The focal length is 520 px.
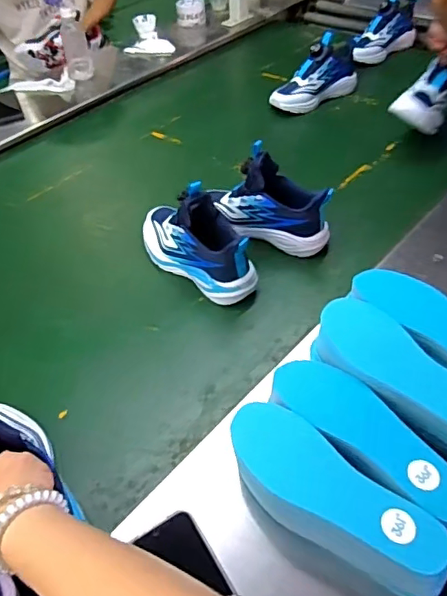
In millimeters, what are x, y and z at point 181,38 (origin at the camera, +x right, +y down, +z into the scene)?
(-121, -745, 1436)

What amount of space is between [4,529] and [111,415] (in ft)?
0.855

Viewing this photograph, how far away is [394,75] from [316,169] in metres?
0.457

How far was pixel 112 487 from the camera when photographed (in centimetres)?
58.1

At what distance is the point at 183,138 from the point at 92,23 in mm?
735

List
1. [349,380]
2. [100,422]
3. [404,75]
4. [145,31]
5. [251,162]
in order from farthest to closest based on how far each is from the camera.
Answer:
[145,31] → [404,75] → [251,162] → [100,422] → [349,380]

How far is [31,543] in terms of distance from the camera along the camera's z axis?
0.387m

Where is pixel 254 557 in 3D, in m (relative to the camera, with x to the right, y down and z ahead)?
(0.027, 0.234, 0.491)

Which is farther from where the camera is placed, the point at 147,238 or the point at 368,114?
the point at 368,114

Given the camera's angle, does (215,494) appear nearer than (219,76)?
Yes

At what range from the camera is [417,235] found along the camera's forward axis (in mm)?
780

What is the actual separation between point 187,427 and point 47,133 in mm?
760

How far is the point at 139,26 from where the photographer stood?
1.350 meters

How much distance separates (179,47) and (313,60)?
0.546 meters

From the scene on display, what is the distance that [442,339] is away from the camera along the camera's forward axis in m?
0.567

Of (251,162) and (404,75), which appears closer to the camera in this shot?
(251,162)

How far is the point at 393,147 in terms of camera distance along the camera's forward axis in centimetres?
96.7

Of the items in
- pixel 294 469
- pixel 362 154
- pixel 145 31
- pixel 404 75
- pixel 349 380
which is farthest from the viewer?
pixel 145 31

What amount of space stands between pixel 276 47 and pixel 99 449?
119.5 centimetres

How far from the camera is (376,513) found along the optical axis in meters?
0.457

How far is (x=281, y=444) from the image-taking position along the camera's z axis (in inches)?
20.07

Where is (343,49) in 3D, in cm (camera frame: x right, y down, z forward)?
(25.4, -52.5, 107.4)

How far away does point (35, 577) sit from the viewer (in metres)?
0.371
